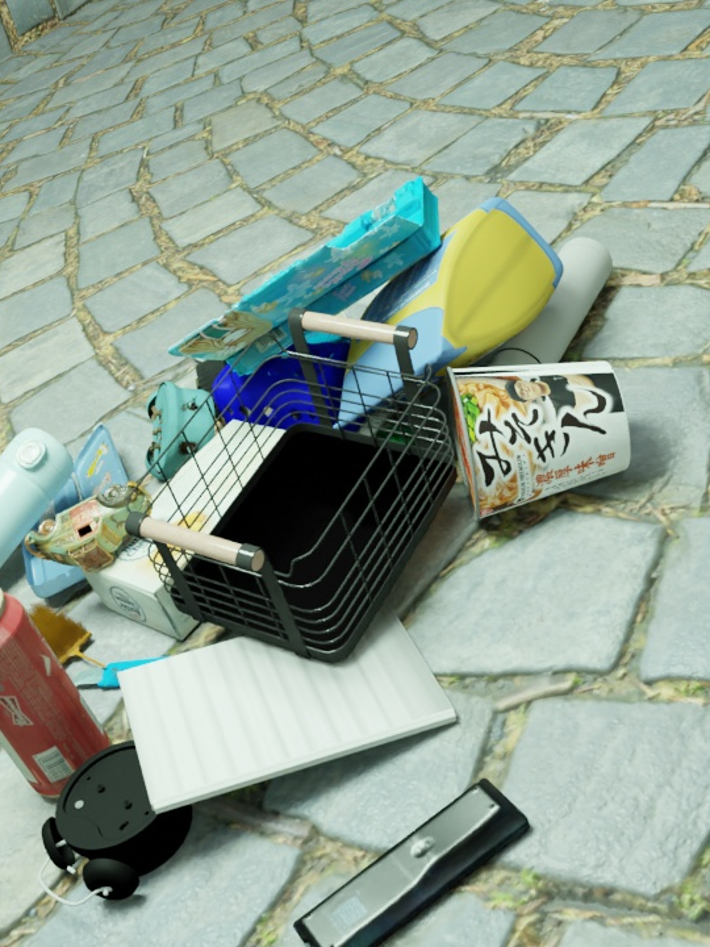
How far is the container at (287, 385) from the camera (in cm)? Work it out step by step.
Endpoints: (214, 408), (345, 376)
Physical size ~ 12.6 cm
Size in pixels = sqrt((345 - 214)**2 + (408 - 376)**2) = 135 px
Focal length ~ 1210 px
Depth = focal length * physical size / size in pixels = 1210 * 12.6 / 135 = 112.9 cm
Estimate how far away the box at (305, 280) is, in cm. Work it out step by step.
Endpoints: (200, 361), (436, 198)
Physical size ~ 24.8 cm
Size in pixels = sqrt((436 - 200)**2 + (361 - 198)**2) = 287 px
Depth = focal length * physical size / size in pixels = 1210 * 24.8 / 287 = 104.6 cm
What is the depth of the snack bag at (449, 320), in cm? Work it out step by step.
Endpoints: (338, 423), (547, 242)
Physical size ~ 23.8 cm
Size in pixels = sqrt((547 - 338)**2 + (423 - 242)**2) = 276 px
Depth = focal length * physical size / size in pixels = 1210 * 23.8 / 276 = 104.3 cm
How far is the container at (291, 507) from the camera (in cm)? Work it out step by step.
Endpoints: (416, 328), (190, 617)
Physical size ~ 27.5 cm
Size in pixels = sqrt((416 - 190)**2 + (617 - 328)**2) = 367 px
Depth = focal length * physical size / size in pixels = 1210 * 27.5 / 367 = 90.7 cm
